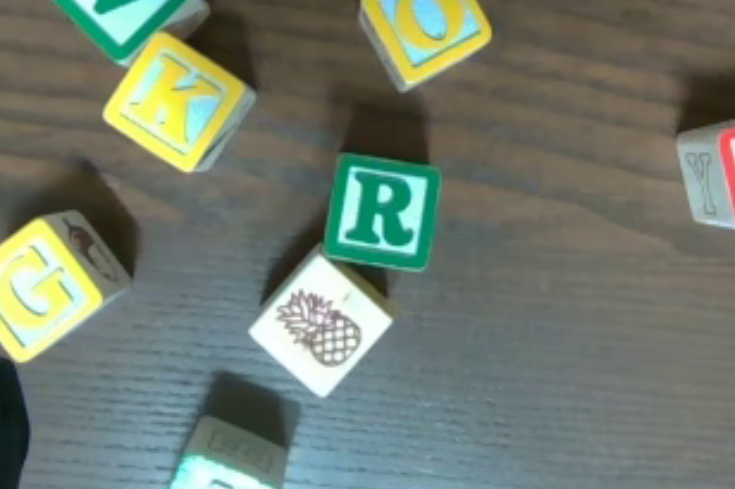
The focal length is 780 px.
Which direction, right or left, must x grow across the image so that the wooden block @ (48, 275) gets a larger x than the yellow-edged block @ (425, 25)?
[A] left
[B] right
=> A
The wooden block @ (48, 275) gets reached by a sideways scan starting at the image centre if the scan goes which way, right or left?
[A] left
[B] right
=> A
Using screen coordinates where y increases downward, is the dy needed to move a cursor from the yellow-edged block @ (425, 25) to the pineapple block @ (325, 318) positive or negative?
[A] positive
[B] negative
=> A
